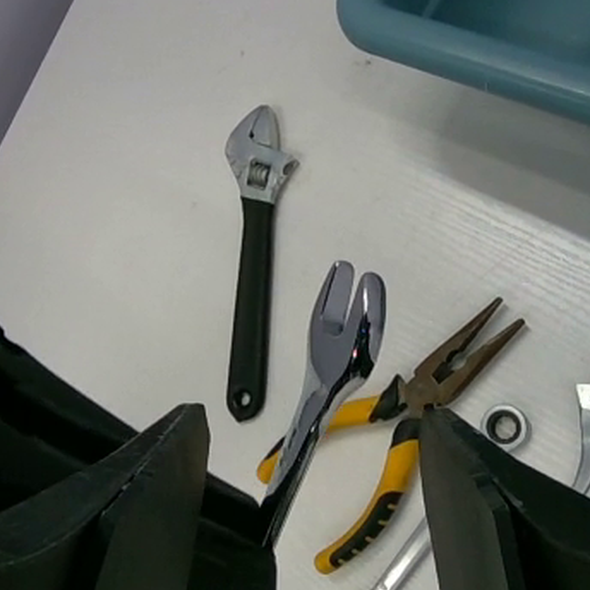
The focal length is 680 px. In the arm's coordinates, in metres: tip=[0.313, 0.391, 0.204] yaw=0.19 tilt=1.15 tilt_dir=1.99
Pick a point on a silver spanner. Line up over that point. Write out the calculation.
Silver spanner: pixel (343, 338)
Going straight down, the gripper lands at: (309, 421)
Offset right in the picture: about 0.013 m
Offset up in the picture: about 0.015 m
Picture right, in the arm's axes = (cos(yaw), sin(yaw)) = (cos(0.19), sin(0.19)) = (0.982, 0.189)
Picture up, in the arm's axes = (-sin(yaw), cos(yaw)) = (-0.189, 0.982)
Move = offset right * picture right + offset up * picture up = 0.013 * (0.982, 0.189) + 0.015 * (-0.189, 0.982) = (0.010, 0.017) m
Target = tip + move = (0.313, 0.391) + (0.010, 0.017) = (0.323, 0.408) m
Distance to move = sqrt(0.010^2 + 0.017^2) = 0.01972 m
Already lined up (within 0.02 m)? 0.01972 < 0.02, so yes
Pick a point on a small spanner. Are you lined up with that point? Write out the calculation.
Small spanner: pixel (259, 165)
Going straight down, the gripper lands at: (309, 421)
Offset right in the picture: about -0.133 m
Offset up in the picture: about 0.175 m
Picture right, in the arm's axes = (cos(yaw), sin(yaw)) = (cos(0.19), sin(0.19)) = (0.982, 0.189)
Picture up, in the arm's axes = (-sin(yaw), cos(yaw)) = (-0.189, 0.982)
Move = offset right * picture right + offset up * picture up = -0.133 * (0.982, 0.189) + 0.175 * (-0.189, 0.982) = (-0.164, 0.147) m
Target = tip + move = (0.313, 0.391) + (-0.164, 0.147) = (0.149, 0.538) m
Distance to move = sqrt((-0.164)^2 + 0.147^2) = 0.220 m
Lined up (within 0.02 m)? 0.220 >= 0.02, so no
